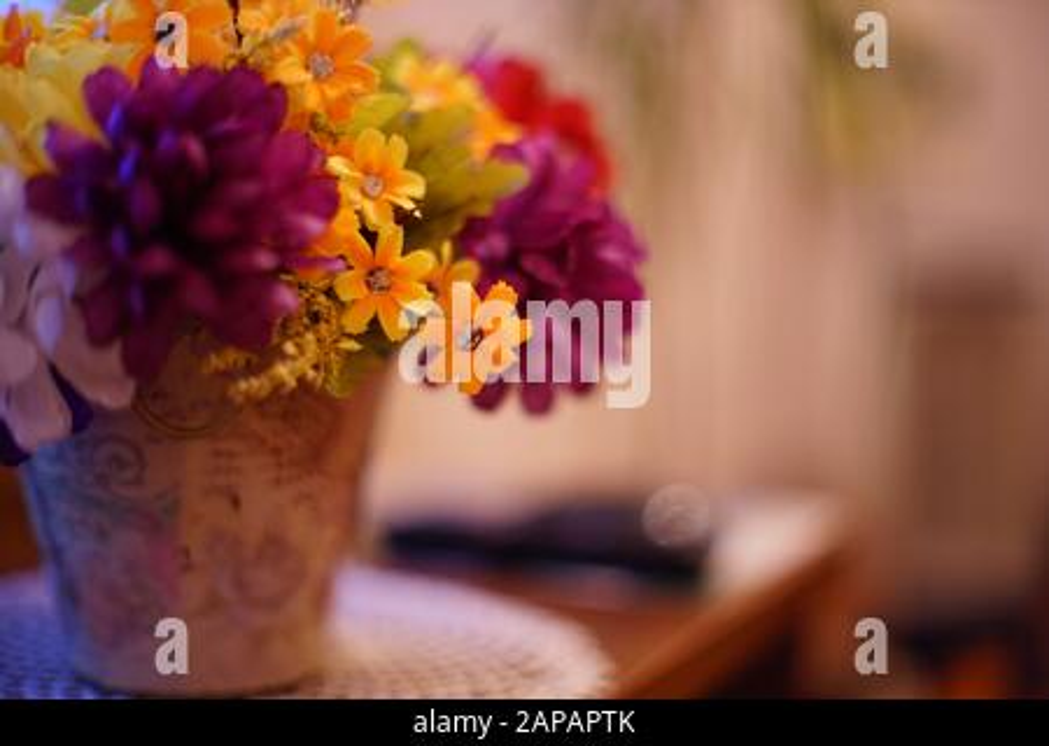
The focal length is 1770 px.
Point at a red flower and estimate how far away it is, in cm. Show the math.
Position in the image: (544, 110)
Endpoints: (481, 59), (611, 166)
Span in the image = √((611 - 481)² + (166 - 59)²) = 168 px
Real span ≈ 6.8 cm
Distance = focal length · real span / span in the image = 1770 · 6.8 / 168 = 71.6 cm
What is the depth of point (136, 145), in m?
0.52
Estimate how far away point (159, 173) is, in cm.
51.9
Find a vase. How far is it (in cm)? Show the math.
Position in the image: (203, 537)
Endpoints: (68, 649), (381, 378)
Span in the image = √((381 - 68)² + (649 - 378)²) = 414 px
Real span ≈ 14.6 cm
Distance = focal length · real span / span in the image = 1770 · 14.6 / 414 = 62.4 cm
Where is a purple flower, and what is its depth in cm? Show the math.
Position in the image: (185, 208)
Endpoints: (152, 376), (196, 68)
Span in the image = √((196 - 152)² + (376 - 68)²) = 311 px
Real span ≈ 9.2 cm
Distance = focal length · real span / span in the image = 1770 · 9.2 / 311 = 52.4 cm
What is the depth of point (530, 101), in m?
0.71
